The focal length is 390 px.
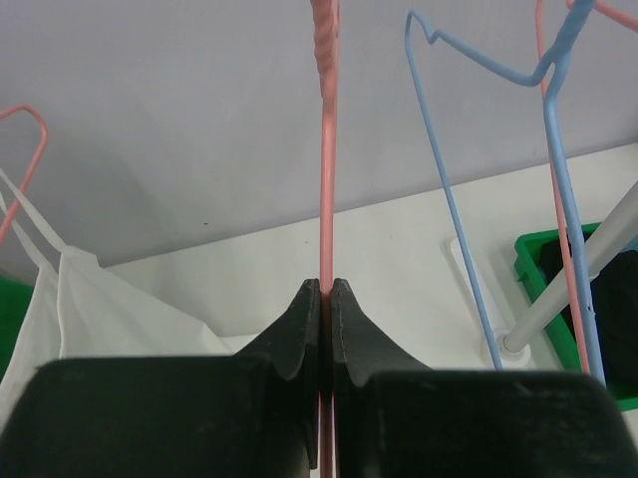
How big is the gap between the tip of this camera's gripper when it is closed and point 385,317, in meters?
0.45

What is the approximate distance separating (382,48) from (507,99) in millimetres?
237

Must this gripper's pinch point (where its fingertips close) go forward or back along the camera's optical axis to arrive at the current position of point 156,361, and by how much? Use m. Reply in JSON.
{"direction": "back", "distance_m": 0.115}

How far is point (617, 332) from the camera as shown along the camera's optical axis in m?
0.46

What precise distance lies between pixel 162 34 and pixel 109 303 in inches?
10.68

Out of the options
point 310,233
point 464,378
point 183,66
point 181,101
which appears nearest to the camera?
point 464,378

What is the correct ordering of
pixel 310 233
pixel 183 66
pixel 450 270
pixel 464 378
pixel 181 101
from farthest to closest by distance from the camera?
1. pixel 310 233
2. pixel 450 270
3. pixel 181 101
4. pixel 183 66
5. pixel 464 378

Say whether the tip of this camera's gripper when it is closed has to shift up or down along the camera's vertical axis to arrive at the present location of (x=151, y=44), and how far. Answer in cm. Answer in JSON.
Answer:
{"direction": "up", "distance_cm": 22.0}

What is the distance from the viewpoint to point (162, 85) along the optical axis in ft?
1.43

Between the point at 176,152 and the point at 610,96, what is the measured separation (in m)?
0.68

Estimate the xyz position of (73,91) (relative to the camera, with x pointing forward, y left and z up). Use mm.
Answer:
(417, 272, 161)

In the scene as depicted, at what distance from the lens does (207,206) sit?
0.61 m

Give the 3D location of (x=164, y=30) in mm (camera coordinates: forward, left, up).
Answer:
(387, 160, 210)

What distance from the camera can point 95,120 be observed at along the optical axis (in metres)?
0.45

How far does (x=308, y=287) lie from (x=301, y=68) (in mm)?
391

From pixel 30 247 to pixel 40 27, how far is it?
0.22m

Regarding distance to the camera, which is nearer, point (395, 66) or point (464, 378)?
point (464, 378)

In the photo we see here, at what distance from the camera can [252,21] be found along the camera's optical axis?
1.312 feet

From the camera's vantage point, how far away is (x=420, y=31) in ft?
1.49

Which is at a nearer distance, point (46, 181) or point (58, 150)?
point (58, 150)

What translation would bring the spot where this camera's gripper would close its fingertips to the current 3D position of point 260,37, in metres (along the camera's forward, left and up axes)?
(0.267, 0.069, 0.237)

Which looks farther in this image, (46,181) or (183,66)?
(46,181)

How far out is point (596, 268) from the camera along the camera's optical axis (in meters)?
0.31

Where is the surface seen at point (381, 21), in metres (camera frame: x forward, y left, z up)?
(0.432, -0.064, 0.244)

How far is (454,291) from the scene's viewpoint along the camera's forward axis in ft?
1.95

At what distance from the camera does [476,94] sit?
0.56 meters

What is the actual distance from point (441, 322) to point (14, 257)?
668mm
